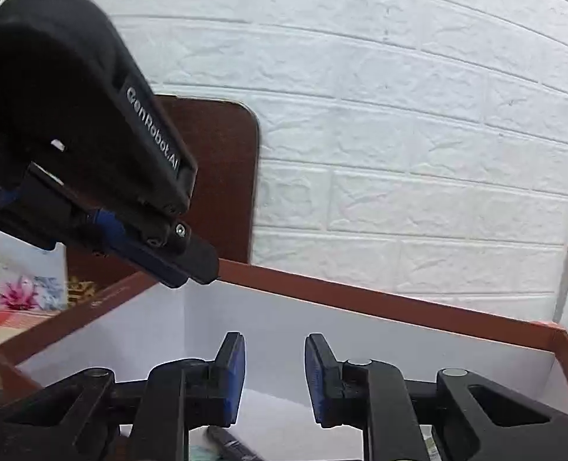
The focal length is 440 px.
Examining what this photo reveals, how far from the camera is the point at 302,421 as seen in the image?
290 mm

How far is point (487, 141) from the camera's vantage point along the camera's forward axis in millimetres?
490

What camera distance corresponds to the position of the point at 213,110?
419mm

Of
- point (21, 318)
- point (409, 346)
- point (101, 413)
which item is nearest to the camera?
point (101, 413)

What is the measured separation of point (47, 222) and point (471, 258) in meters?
0.496

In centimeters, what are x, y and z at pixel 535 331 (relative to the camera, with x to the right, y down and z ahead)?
(16.0, 6.4, 23.9)

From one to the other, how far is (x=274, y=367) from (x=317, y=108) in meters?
0.276

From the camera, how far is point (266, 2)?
0.419 m

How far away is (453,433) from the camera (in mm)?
73

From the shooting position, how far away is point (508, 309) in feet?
1.797

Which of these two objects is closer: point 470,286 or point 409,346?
point 409,346

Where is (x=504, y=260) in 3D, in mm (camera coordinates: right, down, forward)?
(295, 39, 529)

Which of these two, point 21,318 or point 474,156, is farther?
point 474,156

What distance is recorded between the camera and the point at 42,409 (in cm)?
7.2

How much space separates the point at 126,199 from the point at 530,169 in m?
0.537

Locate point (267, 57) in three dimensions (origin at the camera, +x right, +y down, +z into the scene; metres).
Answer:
(-0.018, -0.182, 0.432)

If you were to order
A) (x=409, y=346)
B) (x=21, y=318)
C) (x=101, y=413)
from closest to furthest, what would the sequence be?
(x=101, y=413) → (x=409, y=346) → (x=21, y=318)

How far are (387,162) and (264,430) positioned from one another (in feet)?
1.045

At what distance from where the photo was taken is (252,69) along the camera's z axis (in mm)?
433

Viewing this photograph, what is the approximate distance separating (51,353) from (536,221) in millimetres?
575

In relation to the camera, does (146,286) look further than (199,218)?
No

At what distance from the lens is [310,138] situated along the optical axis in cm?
45.8

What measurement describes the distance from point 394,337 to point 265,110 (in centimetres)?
27.6
